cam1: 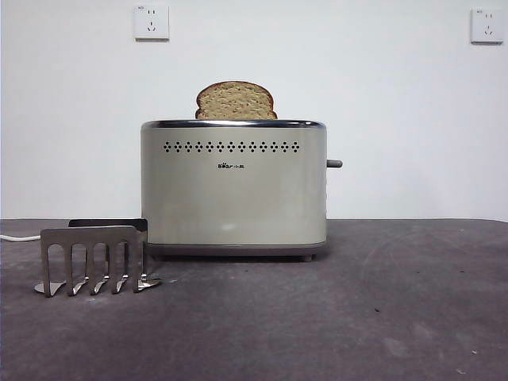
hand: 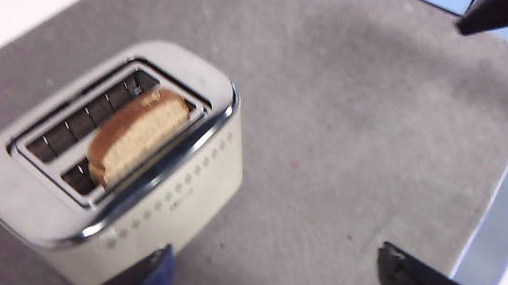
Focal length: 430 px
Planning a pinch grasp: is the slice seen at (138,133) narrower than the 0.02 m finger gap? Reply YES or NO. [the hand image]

NO.

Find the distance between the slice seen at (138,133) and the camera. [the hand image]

Around 0.398 m.

